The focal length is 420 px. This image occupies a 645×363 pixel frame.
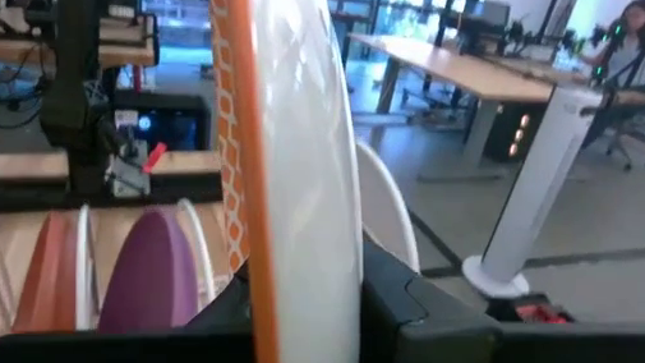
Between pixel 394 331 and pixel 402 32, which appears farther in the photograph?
pixel 402 32

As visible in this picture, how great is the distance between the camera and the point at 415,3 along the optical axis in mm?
3985

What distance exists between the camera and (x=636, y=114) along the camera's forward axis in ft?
12.05

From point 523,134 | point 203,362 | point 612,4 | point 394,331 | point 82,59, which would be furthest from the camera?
point 612,4

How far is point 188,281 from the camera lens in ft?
0.86

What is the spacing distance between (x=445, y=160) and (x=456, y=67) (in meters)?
0.69

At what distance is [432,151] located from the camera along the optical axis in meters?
3.34

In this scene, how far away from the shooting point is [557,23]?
3.75 m

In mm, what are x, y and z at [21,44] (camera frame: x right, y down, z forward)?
(-1151, -525, 1473)

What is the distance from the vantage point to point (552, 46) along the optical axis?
3486 mm

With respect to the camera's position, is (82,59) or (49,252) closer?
(49,252)

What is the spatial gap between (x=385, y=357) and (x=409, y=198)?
257.8cm

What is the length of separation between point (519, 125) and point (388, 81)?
113.2cm

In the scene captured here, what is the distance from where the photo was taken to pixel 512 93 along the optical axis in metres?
2.44

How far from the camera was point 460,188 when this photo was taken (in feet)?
9.29

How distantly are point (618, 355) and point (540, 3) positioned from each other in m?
4.45

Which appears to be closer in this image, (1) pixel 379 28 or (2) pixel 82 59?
(2) pixel 82 59

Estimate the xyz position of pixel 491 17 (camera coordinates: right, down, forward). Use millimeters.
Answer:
(1448, -1418, 3659)

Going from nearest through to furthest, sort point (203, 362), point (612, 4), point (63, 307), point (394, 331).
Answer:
point (203, 362), point (394, 331), point (63, 307), point (612, 4)

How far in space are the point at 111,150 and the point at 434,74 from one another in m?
2.46

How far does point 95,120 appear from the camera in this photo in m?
0.52

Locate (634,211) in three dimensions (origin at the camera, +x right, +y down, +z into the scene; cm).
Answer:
(206.1, 19.7, 291.7)

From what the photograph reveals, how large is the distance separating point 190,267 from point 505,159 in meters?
3.32
